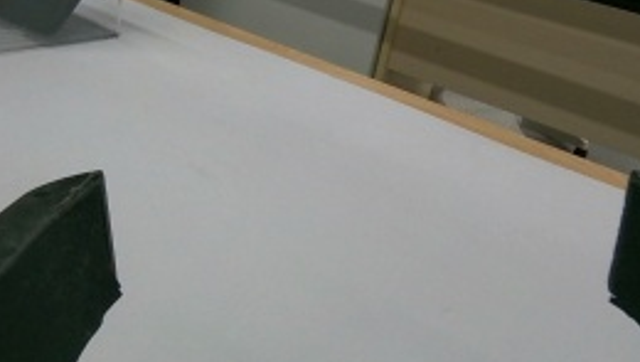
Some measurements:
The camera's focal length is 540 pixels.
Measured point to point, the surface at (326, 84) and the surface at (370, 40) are 1.1 m apart.
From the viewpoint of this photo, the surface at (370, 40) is 1.5 m away.
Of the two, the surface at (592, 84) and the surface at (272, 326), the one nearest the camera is the surface at (272, 326).
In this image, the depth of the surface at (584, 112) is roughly 1.4 m.
